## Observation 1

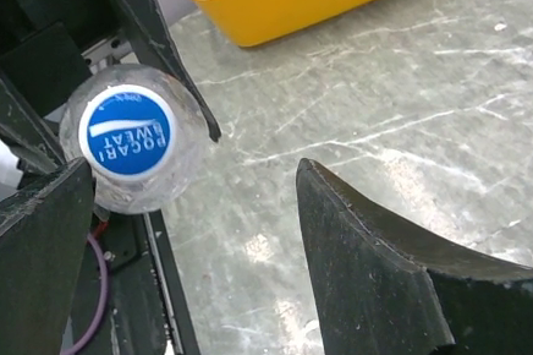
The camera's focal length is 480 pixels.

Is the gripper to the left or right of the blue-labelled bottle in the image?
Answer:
right
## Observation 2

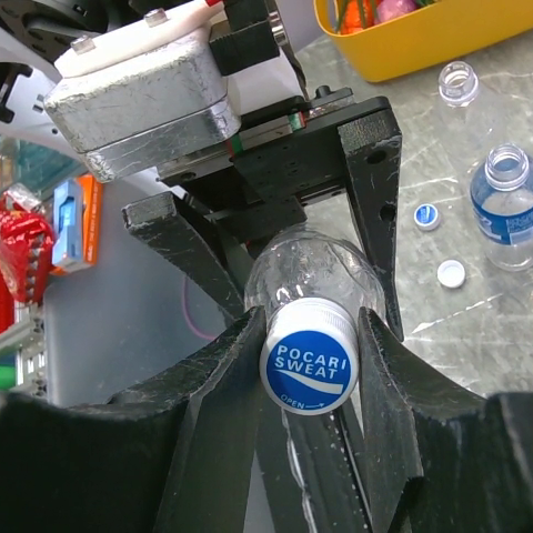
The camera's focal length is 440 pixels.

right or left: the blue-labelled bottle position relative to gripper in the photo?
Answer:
right
